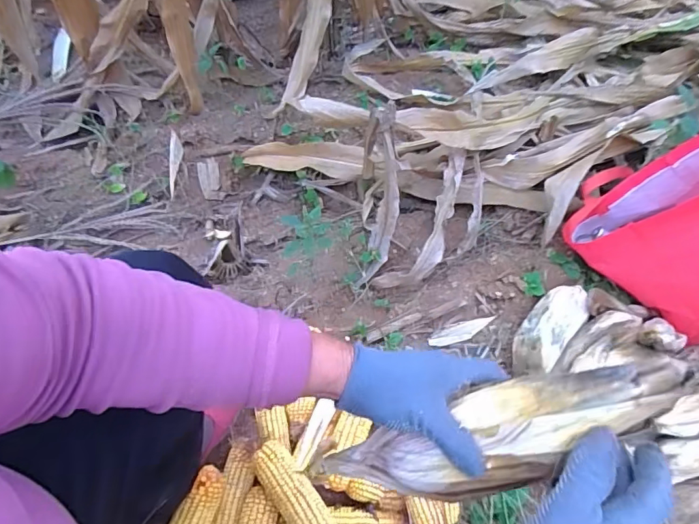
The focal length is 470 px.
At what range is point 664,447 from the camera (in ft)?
2.391

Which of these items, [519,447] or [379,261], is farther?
[379,261]

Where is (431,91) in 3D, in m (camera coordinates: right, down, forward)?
(0.250, -0.526, 1.381)

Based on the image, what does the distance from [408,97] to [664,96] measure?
2.163 ft

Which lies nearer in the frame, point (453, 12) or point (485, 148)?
point (485, 148)

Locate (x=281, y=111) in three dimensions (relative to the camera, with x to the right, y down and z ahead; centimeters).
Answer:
(-19.3, -43.4, 130.1)

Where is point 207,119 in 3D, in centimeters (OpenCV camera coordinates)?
(-41.2, -41.9, 132.8)

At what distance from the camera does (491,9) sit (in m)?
1.601

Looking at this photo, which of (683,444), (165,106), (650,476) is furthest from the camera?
(165,106)

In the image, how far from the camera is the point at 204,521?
66.3cm

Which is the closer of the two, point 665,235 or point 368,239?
point 665,235

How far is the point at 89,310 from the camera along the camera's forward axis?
0.328 metres

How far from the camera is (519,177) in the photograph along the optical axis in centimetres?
98.6

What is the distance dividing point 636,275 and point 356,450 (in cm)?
64.1

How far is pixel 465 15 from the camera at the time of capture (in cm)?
162.4

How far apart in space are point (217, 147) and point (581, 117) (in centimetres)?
98.2

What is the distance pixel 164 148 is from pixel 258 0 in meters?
1.464

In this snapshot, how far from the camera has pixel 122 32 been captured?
4.134 ft

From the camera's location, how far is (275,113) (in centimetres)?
131.4

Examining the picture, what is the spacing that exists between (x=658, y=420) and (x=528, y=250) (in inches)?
14.32

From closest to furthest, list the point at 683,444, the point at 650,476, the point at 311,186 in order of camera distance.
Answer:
the point at 650,476 → the point at 683,444 → the point at 311,186

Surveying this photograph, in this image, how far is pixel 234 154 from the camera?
4.147 ft

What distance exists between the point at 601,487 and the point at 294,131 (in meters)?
1.156
